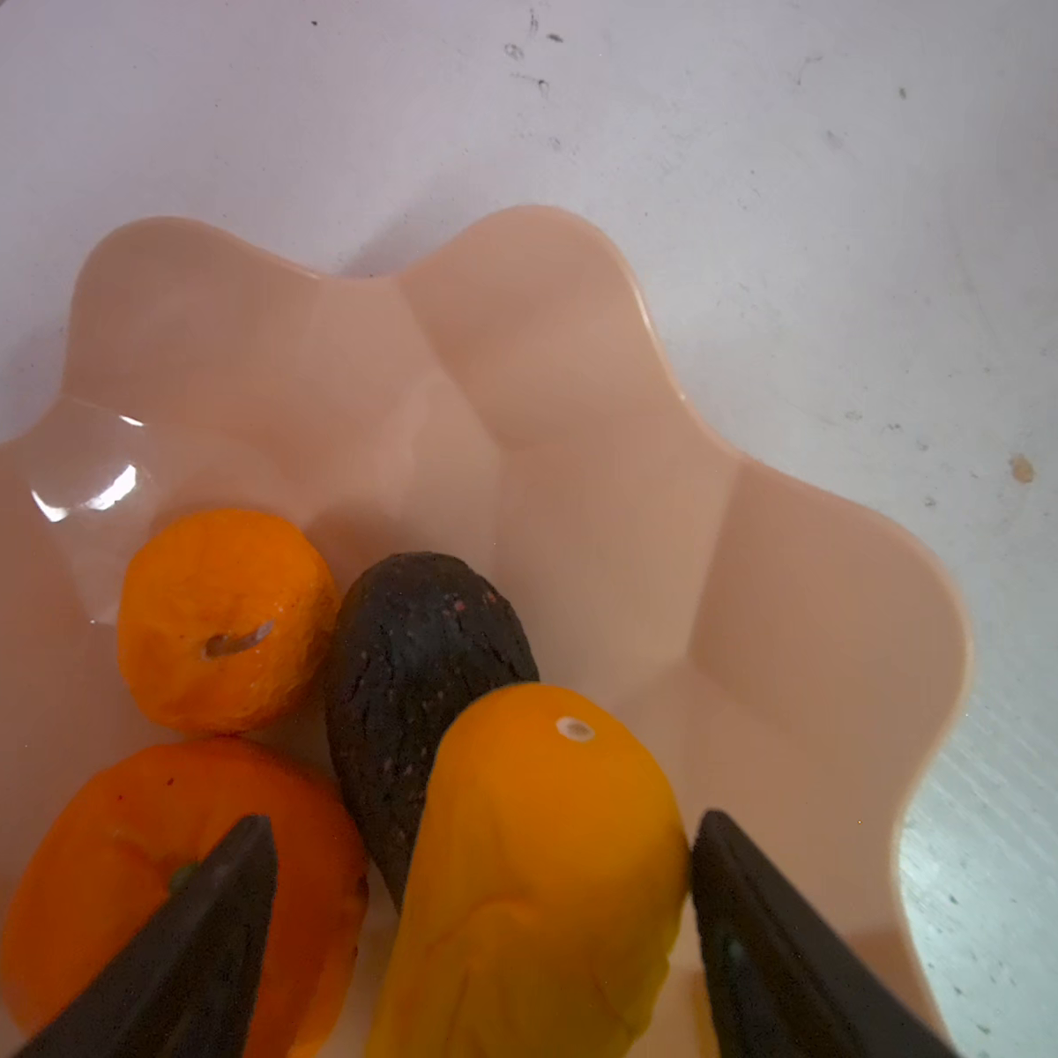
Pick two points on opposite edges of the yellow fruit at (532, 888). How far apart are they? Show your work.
True span ≈ 4.1 cm
Edge pixels: (413, 861), (679, 923)
Span in the image = √((679 - 413)² + (923 - 861)²) = 273 px
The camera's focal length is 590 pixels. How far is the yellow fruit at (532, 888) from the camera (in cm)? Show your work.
Depth = focal length × true span / span in the image = 590 × 4.1 / 273 = 8.9 cm
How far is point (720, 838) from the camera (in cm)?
8.7
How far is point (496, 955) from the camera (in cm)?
8.2
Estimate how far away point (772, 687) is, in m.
0.136
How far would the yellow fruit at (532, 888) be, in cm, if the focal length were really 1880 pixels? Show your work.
Depth = focal length × true span / span in the image = 1880 × 4.1 / 273 = 28.2 cm
